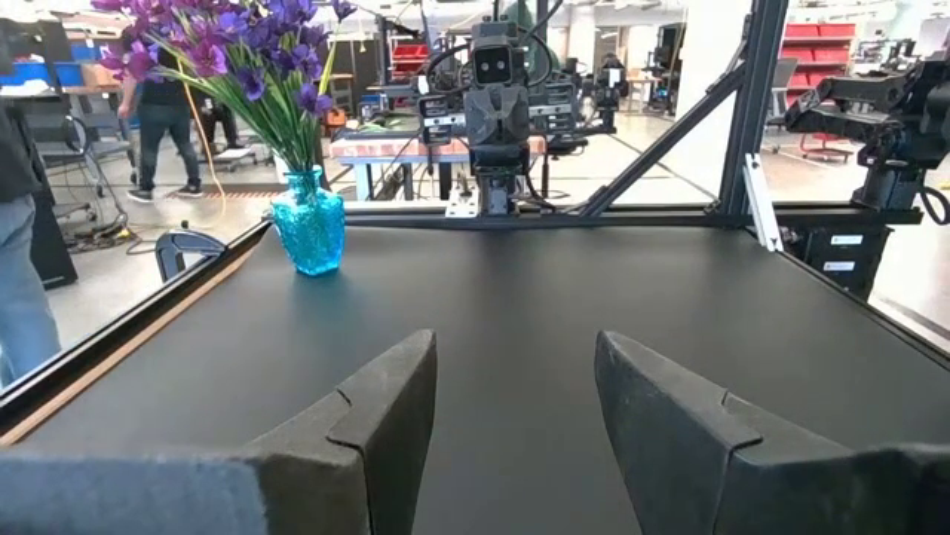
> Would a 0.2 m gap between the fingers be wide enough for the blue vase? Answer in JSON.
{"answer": true}
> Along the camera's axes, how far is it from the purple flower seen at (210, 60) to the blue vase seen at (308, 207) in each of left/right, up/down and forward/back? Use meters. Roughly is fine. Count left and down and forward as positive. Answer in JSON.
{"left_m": -0.04, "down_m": 0.11, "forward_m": 0.15}
